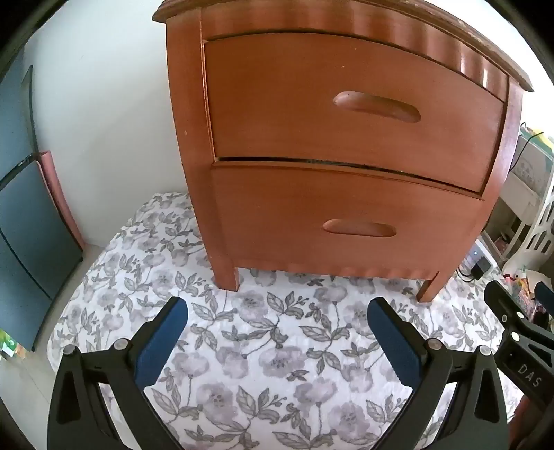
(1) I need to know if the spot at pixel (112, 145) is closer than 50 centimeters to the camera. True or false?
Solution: false
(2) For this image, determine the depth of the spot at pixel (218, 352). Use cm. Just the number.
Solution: 33.5
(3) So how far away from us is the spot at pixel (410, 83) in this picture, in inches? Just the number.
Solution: 5.6
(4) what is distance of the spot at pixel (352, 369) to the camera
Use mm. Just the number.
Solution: 303
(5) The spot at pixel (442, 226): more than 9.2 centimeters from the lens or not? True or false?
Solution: true
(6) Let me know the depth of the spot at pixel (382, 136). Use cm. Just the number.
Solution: 19.3
